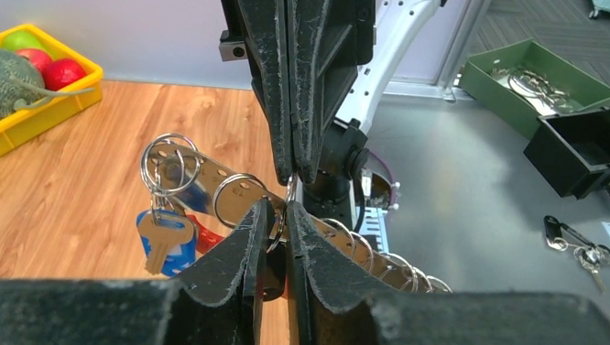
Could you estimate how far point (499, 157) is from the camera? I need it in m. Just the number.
0.70
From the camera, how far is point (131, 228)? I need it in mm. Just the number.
535
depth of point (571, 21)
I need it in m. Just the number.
2.92
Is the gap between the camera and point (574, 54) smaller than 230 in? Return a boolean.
True
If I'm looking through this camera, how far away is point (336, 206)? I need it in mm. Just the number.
582
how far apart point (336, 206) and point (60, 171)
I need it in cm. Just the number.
42
